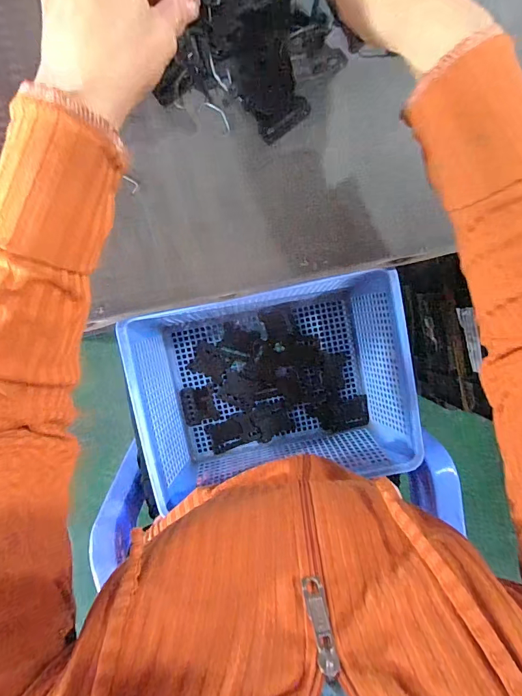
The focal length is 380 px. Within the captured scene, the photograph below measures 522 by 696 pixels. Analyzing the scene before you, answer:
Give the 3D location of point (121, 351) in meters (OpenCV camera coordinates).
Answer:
(-0.144, 0.004, 0.388)

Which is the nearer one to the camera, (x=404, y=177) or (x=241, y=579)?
(x=241, y=579)

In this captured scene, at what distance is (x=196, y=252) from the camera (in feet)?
1.173

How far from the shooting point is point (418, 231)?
366mm

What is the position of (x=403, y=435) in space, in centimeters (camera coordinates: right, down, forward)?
(17.0, 10.4, 45.0)

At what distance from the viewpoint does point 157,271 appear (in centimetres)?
35.4

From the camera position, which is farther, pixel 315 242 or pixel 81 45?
pixel 315 242

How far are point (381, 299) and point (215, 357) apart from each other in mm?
219

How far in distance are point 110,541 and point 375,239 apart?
0.469m

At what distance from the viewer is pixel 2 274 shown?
7.86 inches

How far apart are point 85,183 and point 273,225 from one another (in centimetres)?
18.8

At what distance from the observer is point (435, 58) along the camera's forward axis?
217 mm

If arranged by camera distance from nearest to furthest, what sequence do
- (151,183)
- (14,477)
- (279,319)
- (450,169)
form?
(14,477), (450,169), (151,183), (279,319)

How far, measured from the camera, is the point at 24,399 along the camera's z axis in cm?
22.2

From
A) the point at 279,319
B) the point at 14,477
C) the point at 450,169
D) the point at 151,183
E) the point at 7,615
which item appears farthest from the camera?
the point at 279,319

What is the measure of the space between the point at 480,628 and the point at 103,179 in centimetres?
28.8

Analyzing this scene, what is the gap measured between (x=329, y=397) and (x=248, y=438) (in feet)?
0.406

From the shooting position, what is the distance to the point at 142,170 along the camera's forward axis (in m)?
0.338

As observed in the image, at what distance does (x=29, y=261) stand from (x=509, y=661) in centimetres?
28.4

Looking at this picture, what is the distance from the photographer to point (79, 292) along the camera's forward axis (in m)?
0.230

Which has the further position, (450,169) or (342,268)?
(342,268)

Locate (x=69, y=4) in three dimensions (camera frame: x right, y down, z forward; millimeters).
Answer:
(-94, -168, 184)

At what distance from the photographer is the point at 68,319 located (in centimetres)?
23.2
